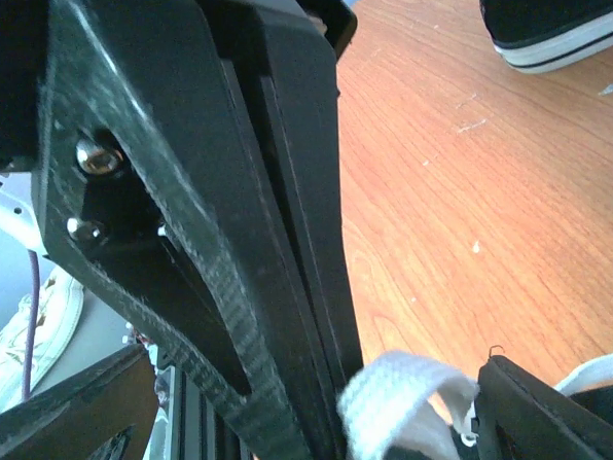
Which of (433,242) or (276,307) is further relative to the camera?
(433,242)

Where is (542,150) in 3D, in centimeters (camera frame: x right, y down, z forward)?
(14.5, -4.9, 24.3)

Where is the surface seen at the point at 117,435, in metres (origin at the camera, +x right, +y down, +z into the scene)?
(-0.036, 0.039, 0.077)

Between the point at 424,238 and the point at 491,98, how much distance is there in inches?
4.74

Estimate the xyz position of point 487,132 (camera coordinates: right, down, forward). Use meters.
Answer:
(0.128, -0.069, 0.282)

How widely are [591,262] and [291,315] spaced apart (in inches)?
7.65

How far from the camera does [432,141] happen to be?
316 millimetres

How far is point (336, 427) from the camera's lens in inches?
2.45

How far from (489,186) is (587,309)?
3.89 inches

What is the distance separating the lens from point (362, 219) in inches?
12.88

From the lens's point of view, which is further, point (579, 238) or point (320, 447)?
point (579, 238)

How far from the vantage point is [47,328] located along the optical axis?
2.190ft

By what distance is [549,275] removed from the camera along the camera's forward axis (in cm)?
20.5

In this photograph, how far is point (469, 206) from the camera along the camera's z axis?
0.261 metres

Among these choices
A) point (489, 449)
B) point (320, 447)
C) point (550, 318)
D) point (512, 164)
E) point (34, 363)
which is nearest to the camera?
point (320, 447)

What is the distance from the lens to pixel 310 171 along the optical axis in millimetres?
71

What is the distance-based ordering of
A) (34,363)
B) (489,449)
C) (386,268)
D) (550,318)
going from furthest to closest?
1. (34,363)
2. (386,268)
3. (550,318)
4. (489,449)

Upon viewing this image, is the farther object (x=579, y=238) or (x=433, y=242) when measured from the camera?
(x=433, y=242)

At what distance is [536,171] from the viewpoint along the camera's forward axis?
0.239 meters

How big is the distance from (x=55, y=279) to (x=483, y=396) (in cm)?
84.7

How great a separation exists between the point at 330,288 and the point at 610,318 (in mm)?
175

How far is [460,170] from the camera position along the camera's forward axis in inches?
11.06

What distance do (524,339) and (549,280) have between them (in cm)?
3.3
